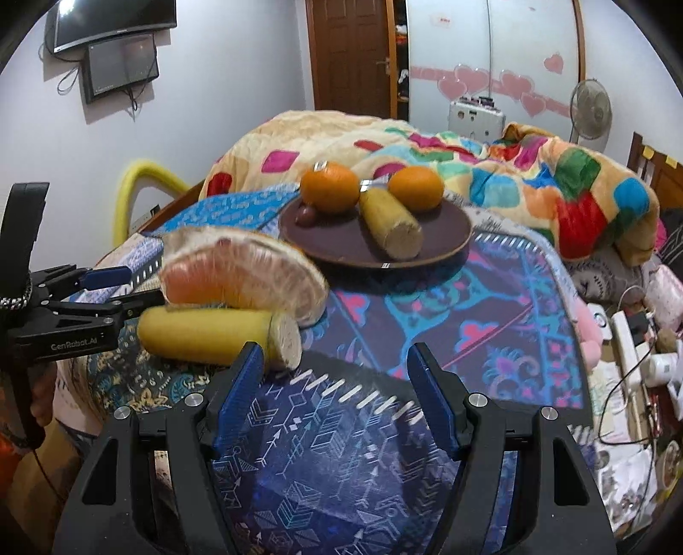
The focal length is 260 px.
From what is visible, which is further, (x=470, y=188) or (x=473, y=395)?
(x=470, y=188)

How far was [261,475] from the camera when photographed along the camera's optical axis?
97 millimetres

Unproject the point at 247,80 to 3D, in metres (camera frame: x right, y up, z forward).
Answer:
(-0.636, 1.489, 1.441)

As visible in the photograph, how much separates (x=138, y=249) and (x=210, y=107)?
1.488 m

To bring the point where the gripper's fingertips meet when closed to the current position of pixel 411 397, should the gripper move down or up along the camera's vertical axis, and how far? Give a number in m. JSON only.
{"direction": "down", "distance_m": 0.026}

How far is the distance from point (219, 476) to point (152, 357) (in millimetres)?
106

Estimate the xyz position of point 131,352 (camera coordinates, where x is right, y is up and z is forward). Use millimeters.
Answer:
(-158, -55, 157)

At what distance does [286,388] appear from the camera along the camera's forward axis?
13.8cm

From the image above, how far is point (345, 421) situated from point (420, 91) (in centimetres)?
210.9

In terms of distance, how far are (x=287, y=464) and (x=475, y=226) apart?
28.1 cm

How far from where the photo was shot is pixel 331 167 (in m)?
0.253

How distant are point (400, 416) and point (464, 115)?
5.697ft

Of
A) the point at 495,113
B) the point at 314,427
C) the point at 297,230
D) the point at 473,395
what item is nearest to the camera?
the point at 473,395

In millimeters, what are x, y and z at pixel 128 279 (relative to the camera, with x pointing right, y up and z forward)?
(-203, 3, 203)

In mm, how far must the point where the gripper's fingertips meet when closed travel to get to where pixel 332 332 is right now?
40

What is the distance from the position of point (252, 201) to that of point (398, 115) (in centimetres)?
187.4

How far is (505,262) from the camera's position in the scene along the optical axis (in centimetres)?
21.1

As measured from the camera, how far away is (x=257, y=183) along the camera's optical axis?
23.51 inches

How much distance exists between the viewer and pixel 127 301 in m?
0.146

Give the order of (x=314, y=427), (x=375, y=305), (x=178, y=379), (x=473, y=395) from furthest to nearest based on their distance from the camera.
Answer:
1. (x=375, y=305)
2. (x=178, y=379)
3. (x=314, y=427)
4. (x=473, y=395)

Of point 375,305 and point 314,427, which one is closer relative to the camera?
point 314,427

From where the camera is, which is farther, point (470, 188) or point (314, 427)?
point (470, 188)

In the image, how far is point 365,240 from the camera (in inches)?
9.55

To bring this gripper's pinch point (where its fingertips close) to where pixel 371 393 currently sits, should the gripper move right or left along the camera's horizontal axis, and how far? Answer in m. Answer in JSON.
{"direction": "right", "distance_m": 0.019}

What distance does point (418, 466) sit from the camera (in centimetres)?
10.0

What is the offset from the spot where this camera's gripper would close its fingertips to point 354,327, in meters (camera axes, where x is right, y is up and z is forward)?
(0.013, 0.008, 0.042)

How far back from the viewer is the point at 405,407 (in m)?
0.126
